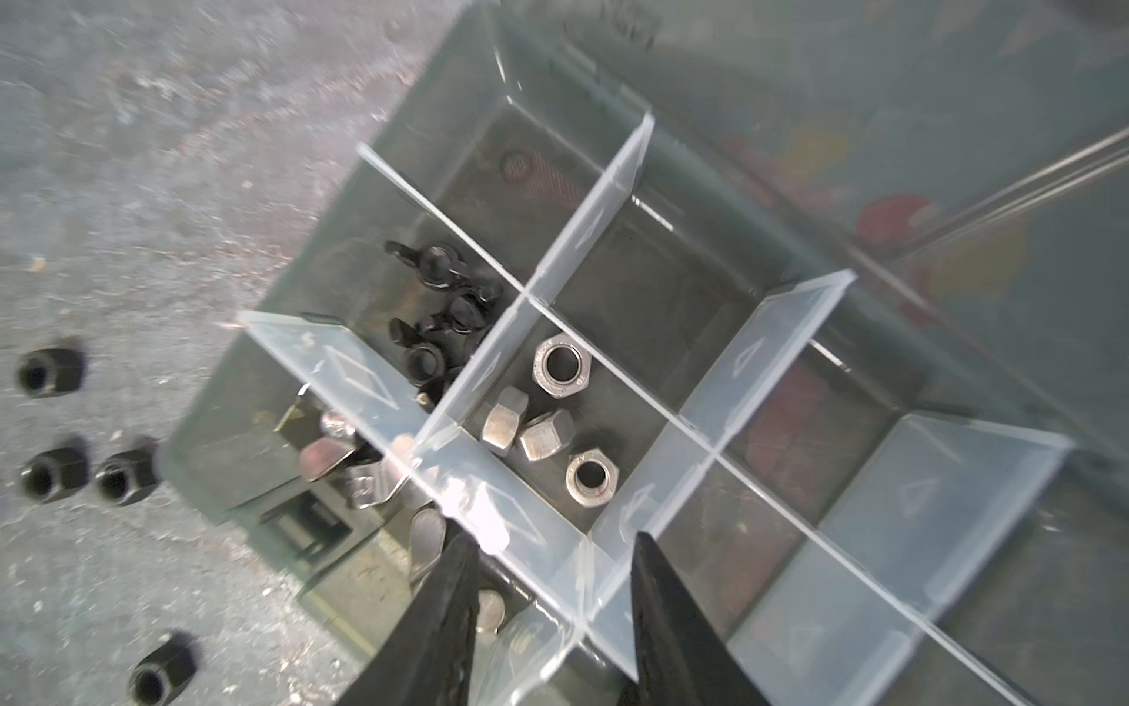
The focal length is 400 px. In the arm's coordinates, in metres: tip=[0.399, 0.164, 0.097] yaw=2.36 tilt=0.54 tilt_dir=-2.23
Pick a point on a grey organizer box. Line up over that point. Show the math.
Grey organizer box: at (825, 640)
Where the gripper would land: (569, 483)
Gap right in the picture ≈ 0.086 m
Gap up in the picture ≈ -0.040 m
Picture right, in the arm's axes = (cos(yaw), sin(yaw)) = (cos(2.36), sin(2.36)) = (-0.710, 0.704)
Picture up, in the arm's axes = (-sin(yaw), cos(yaw)) = (-0.704, -0.710)
Move = gap right × picture right + gap up × picture up = 0.086 × (-0.710, 0.704) + (-0.040) × (-0.704, -0.710) = (-0.033, 0.089) m
Goal = tip + move = (0.399, 0.164) + (-0.033, 0.089) = (0.366, 0.253) m
Length of the move = √((-0.033)² + 0.089²) = 0.095 m
Lined up before the move (within 0.02 m)? 0.095 ≥ 0.02, so no
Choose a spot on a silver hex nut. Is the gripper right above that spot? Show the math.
Silver hex nut: at (547, 437)
Where the gripper would land: (569, 483)
Gap right in the picture ≈ -0.008 m
Gap up in the picture ≈ 0.020 m
Picture right, in the arm's axes = (cos(yaw), sin(yaw)) = (cos(2.36), sin(2.36)) = (-0.710, 0.704)
Picture up, in the arm's axes = (-sin(yaw), cos(yaw)) = (-0.704, -0.710)
Move = gap right × picture right + gap up × picture up = -0.008 × (-0.710, 0.704) + 0.020 × (-0.704, -0.710) = (-0.008, -0.020) m
Goal = tip + move = (0.399, 0.164) + (-0.008, -0.020) = (0.391, 0.144) m
Length of the move = √((-0.008)² + (-0.020)²) = 0.022 m
Lined up (within 0.02 m)? 0.022 ≥ 0.02, so no
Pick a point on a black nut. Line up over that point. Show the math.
Black nut: at (127, 481)
Where the gripper would land: (569, 483)
Gap right in the picture ≈ -0.216 m
Gap up in the picture ≈ -0.007 m
Picture right, in the arm's axes = (cos(yaw), sin(yaw)) = (cos(2.36), sin(2.36)) = (-0.710, 0.704)
Picture up, in the arm's axes = (-sin(yaw), cos(yaw)) = (-0.704, -0.710)
Move = gap right × picture right + gap up × picture up = -0.216 × (-0.710, 0.704) + (-0.007) × (-0.704, -0.710) = (0.158, -0.147) m
Goal = tip + move = (0.399, 0.164) + (0.158, -0.147) = (0.557, 0.017) m
Length of the move = √(0.158² + (-0.147)²) = 0.216 m
Lined up before the move (within 0.02 m)? 0.216 ≥ 0.02, so no
